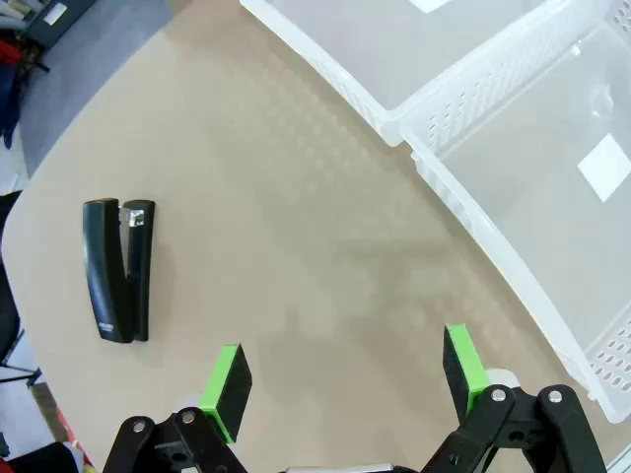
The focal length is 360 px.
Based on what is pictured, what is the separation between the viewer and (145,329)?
272 mm

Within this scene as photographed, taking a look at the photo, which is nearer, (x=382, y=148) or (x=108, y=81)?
(x=382, y=148)

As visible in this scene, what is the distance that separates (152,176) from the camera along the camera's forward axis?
291mm

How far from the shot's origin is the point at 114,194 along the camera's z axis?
0.30 metres

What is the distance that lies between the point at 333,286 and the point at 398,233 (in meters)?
0.06

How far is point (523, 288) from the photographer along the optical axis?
0.532ft

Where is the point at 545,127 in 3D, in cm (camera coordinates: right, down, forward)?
(17.2, -8.7, 22.2)

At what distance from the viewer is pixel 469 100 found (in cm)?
20.1

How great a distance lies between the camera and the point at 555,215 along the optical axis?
0.707 ft

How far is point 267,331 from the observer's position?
0.836 ft

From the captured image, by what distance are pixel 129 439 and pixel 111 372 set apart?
0.832ft

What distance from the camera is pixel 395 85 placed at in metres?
0.25

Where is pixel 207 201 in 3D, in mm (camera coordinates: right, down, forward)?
(-88, -33, 275)

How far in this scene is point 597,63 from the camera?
0.696ft

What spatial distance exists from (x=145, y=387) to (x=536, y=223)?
342 millimetres

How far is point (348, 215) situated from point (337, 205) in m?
0.01

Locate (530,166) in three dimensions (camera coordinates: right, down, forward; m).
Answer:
(0.154, -0.055, 0.223)

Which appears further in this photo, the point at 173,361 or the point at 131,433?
the point at 173,361

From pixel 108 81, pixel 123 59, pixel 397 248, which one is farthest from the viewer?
pixel 123 59

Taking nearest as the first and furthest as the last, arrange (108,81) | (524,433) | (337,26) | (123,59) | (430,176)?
(524,433) < (430,176) < (337,26) < (108,81) < (123,59)

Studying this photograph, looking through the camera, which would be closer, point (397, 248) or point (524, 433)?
point (524, 433)

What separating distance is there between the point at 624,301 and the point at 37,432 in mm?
2059

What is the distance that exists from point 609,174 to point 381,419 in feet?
0.84
